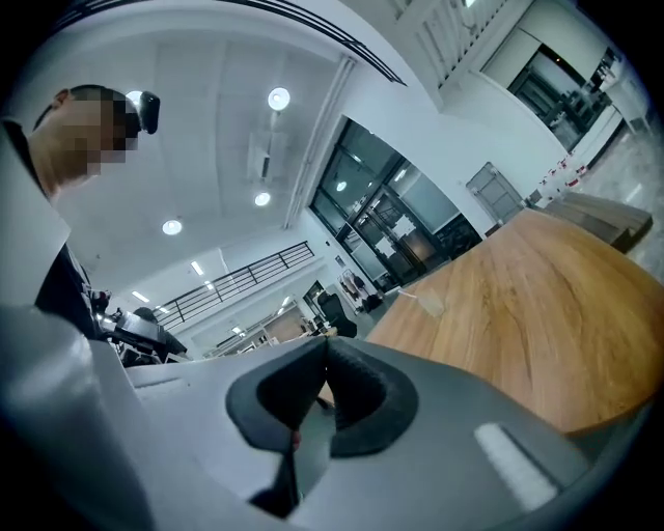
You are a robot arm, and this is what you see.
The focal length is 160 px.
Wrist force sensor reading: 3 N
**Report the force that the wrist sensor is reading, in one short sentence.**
The wrist force sensor reads 3 N.

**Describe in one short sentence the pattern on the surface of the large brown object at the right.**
It has a streaky wood-grain pattern.

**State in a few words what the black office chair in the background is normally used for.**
Sitting on

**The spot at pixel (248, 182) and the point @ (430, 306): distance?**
5.32m

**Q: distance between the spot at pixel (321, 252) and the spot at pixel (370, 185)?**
2.94m

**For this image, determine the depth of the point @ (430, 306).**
0.47m

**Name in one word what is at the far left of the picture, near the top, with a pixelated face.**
Person

